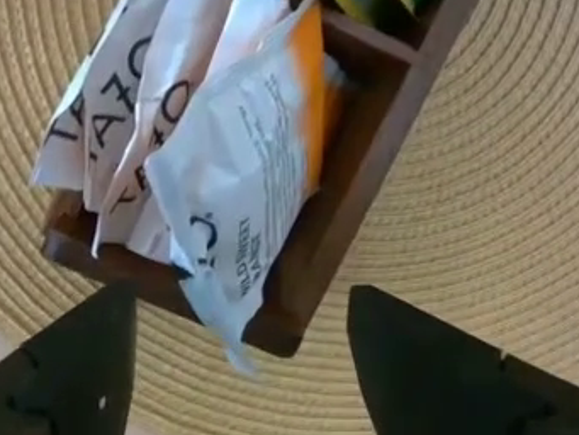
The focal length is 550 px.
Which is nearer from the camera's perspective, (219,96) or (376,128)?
(219,96)

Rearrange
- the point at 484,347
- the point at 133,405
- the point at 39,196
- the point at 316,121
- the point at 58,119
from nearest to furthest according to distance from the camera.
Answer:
the point at 484,347 → the point at 58,119 → the point at 316,121 → the point at 39,196 → the point at 133,405

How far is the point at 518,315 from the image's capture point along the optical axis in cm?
22.5

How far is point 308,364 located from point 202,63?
0.136 metres

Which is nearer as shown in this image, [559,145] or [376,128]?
[376,128]

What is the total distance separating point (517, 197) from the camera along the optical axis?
215 mm

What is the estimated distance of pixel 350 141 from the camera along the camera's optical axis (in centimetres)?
15.8

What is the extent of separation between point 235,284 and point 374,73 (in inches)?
3.00

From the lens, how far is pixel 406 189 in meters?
0.207

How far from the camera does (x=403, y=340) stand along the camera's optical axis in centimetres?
8.7

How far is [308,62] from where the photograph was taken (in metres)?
0.127

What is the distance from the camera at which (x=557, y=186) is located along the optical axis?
217mm

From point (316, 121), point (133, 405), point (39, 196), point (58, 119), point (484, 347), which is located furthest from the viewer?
point (133, 405)

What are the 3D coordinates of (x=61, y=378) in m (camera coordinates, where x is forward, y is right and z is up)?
(0.064, -0.028, -0.020)

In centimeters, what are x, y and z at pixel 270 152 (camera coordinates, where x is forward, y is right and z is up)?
(11.5, -0.4, 1.4)

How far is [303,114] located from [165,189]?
0.045 metres

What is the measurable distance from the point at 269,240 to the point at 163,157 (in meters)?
0.038

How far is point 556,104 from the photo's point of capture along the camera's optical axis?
0.210m

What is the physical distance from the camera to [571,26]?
205 millimetres

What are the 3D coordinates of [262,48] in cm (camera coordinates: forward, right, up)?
(11.4, -0.6, 3.5)

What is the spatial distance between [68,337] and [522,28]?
187 millimetres

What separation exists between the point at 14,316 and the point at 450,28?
0.171 m

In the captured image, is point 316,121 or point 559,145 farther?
point 559,145
